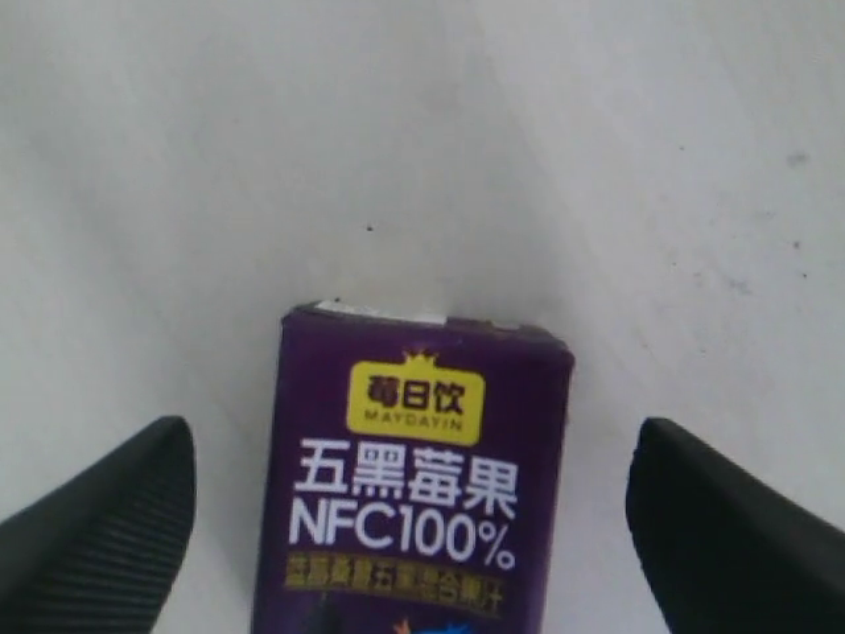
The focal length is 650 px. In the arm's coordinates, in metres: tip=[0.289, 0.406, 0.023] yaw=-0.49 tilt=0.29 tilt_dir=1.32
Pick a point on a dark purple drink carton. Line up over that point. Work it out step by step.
Dark purple drink carton: pixel (415, 476)
Going straight down, the gripper lands at: (416, 461)
Error right in the image ≈ 0.000 m
Error up in the image ≈ 0.001 m
Image right, in the arm's axes = (cos(yaw), sin(yaw)) = (cos(-0.49), sin(-0.49)) = (0.882, -0.471)
Image up, in the arm's axes = (-sin(yaw), cos(yaw)) = (0.471, 0.882)
Move = error right × image right + error up × image up = 0.000 × (0.882, -0.471) + 0.001 × (0.471, 0.882) = (0.000, 0.001) m
Target = tip + move = (0.289, 0.406) + (0.000, 0.001) = (0.289, 0.407) m
Distance to move = √(0.000² + 0.001²) = 0.001 m
Lined up before the move (within 0.02 m)? 0.001 < 0.02, so yes
